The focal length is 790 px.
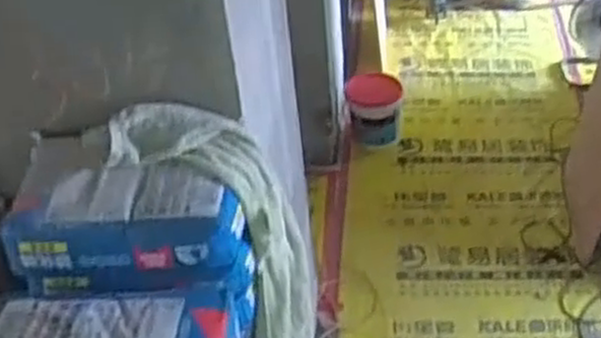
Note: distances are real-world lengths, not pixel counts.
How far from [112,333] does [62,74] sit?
511mm

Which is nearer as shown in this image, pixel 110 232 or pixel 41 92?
pixel 110 232

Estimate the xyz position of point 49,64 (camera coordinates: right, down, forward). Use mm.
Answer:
(-451, -194, 1560)

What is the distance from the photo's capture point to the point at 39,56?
1557 millimetres

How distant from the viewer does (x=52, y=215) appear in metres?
1.451

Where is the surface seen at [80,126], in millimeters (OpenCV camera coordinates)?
(-411, -83, 1621)

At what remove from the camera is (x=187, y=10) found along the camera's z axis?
1.440 metres

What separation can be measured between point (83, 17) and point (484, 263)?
6.091 feet

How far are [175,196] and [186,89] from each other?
8.71 inches

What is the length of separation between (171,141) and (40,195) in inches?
11.60

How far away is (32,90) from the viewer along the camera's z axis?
5.244 ft

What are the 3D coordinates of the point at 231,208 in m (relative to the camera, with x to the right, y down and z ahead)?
(-0.114, 0.069, 1.436)

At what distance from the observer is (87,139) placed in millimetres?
1595

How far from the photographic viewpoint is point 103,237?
56.46 inches

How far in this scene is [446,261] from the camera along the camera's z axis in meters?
2.913

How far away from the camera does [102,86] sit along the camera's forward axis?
1.575 meters

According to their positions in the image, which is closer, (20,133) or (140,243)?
(140,243)

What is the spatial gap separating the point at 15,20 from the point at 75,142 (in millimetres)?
245

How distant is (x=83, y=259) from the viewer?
56.15 inches

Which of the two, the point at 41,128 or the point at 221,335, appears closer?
the point at 221,335

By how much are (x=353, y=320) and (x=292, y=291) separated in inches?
46.67
